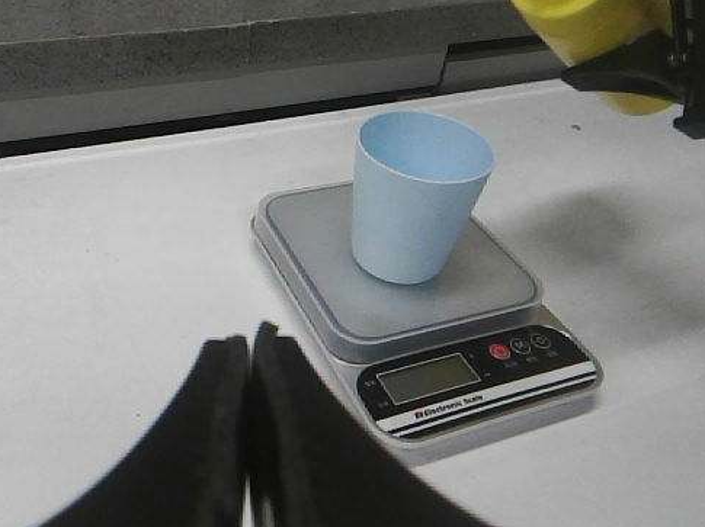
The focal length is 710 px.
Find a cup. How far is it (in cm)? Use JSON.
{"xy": [423, 164], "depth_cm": 43.0}
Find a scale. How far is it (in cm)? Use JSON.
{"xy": [455, 362], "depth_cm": 39.7}
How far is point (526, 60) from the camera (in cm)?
74.5
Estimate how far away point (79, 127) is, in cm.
58.7
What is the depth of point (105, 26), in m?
0.548
